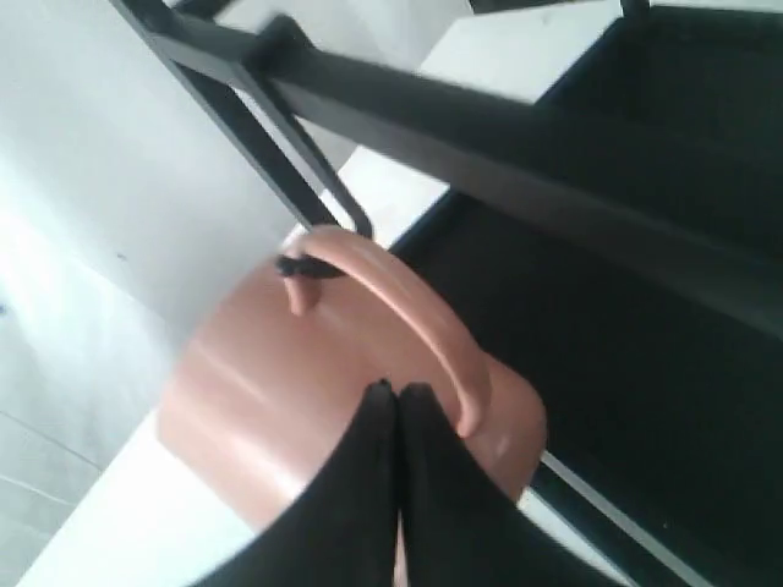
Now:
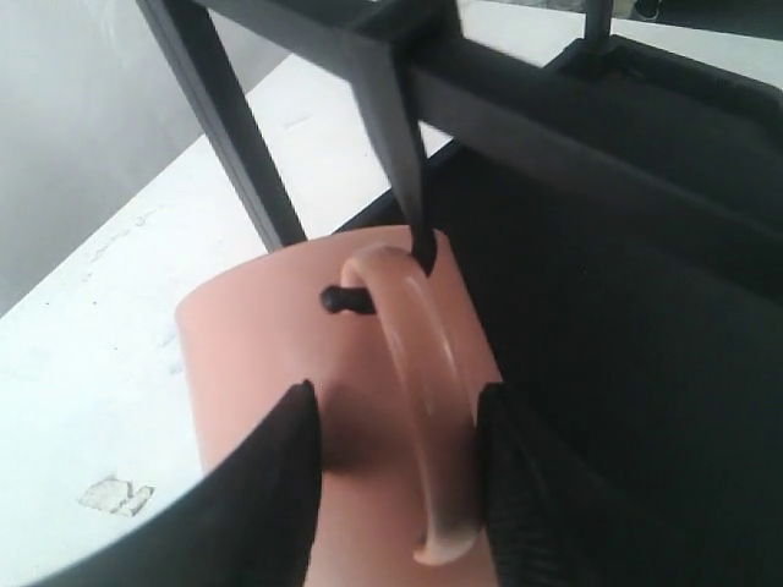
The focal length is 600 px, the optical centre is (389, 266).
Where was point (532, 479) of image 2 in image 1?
on the gripper
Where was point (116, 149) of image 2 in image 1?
[258, 208]
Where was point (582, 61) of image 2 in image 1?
[626, 38]
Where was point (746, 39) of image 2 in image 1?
out of view
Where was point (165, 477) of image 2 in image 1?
hidden
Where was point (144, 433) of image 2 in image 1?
hidden
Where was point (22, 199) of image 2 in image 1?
[190, 261]
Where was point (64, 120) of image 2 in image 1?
[213, 191]
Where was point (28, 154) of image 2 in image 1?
[190, 223]
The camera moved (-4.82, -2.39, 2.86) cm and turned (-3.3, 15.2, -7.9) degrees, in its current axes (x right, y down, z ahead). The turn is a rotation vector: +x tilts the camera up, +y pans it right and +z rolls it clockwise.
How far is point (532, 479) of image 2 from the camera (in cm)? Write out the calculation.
In image 1: it moves with the camera, so can't triangulate
Estimated depth: about 8.2 cm
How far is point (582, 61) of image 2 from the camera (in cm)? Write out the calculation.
In image 1: (626, 38)
Lens distortion: small
Without the rotation = (626, 38) rotated by (3.3, -15.2, 7.9) degrees = (488, 38)
Disparity in x = 488 - 582 = -94 px
Pixels from centre = 488 - 389 = 99 px
Depth = (focal length * move right - pixels from centre * move ahead) / disparity = (600 * (-4.82) - 99 * 2.86) / (-94) = (-2892 - 283.14) / (-94) = -3175.14 / (-94) = 33.8 cm
